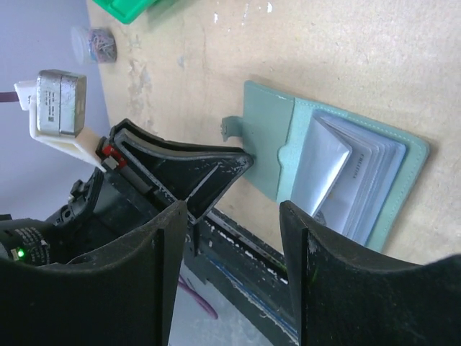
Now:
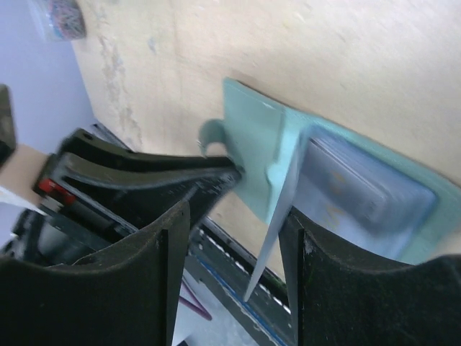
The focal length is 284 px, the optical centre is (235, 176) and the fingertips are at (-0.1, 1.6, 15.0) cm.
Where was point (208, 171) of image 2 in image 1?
[228, 154]
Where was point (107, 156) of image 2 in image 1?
[148, 138]
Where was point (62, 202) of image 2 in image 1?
[118, 163]
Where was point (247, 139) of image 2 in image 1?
[262, 129]
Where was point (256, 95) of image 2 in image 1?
[272, 91]
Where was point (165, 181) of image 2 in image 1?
[195, 157]
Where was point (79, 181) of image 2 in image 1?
[133, 147]
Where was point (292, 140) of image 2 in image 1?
[301, 124]
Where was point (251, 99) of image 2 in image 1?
[267, 94]
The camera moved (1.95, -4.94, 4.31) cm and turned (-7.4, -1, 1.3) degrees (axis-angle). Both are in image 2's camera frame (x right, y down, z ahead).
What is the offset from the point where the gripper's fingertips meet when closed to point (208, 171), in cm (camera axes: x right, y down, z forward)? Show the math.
Same point in image 1: (228, 154)
Lens distortion: small
Corrected for the turn = (228, 154) rotated by (7.4, 1, -1.3) degrees = (232, 117)
Parallax in y = 117 − 171 = -54 px
Pixels from centre = 117 − 176 = -59 px
Depth = (focal length × move down − pixels from centre × move ahead) ÷ parallax = (284 × (-4.94) − (-59) × 4.31) ÷ (-54) = (-1402.96 − (-254.29)) ÷ (-54) = -1148.67 ÷ (-54) = 21.3 cm
Right of the camera = (x − centre x) × depth ÷ focal length = (208 − 235) × 21.3 ÷ 284 = -2.0 cm
Down from the camera = (y − centre y) × depth ÷ focal length = (171 − 176) × 21.3 ÷ 284 = -0.4 cm
Offset = (right, down, depth) − fingertips = (-2.0, -0.4, 21.3) − (-0.1, 1.6, 15.0) = (-1.9, -2.0, 6.3) cm
Between the fingers? no
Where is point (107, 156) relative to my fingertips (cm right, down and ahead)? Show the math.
Same point in image 1: (148, 138)
Lens distortion: small
Corrected for the turn = (148, 138) rotated by (7.4, 1, -1.3) degrees = (150, 102)
Parallax in y = 102 − 156 = -54 px
Pixels from centre = 102 − 176 = -74 px
Depth = (focal length × move down − pixels from centre × move ahead) ÷ parallax = (284 × (-4.94) − (-74) × 4.31) ÷ (-54) = (-1402.96 − (-318.94)) ÷ (-54) = -1084.02 ÷ (-54) = 20.1 cm
Right of the camera = (x − centre x) × depth ÷ focal length = (107 − 235) × 20.1 ÷ 284 = -9.1 cm
Down from the camera = (y − centre y) × depth ÷ focal length = (156 − 176) × 20.1 ÷ 284 = -1.4 cm
Offset = (right, down, depth) − fingertips = (-9.1, -1.4, 20.1) − (-0.1, 1.6, 15.0) = (-9.0, -3.0, 5.1) cm
Between the fingers? no
